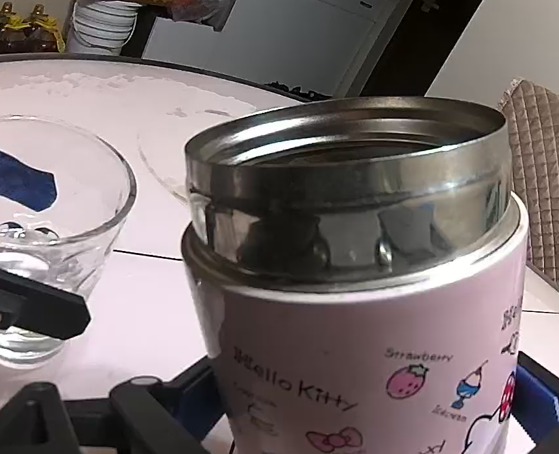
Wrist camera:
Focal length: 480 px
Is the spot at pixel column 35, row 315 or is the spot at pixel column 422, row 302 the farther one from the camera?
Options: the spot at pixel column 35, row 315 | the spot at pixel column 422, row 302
the spot at pixel column 35, row 315
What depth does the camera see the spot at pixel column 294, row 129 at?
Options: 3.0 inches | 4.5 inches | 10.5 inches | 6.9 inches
4.5 inches
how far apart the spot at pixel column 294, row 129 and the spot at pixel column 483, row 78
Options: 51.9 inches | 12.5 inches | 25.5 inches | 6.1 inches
51.9 inches
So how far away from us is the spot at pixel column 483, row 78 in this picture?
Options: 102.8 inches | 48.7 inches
48.7 inches
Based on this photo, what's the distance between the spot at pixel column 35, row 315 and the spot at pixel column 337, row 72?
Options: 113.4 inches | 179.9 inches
113.4 inches
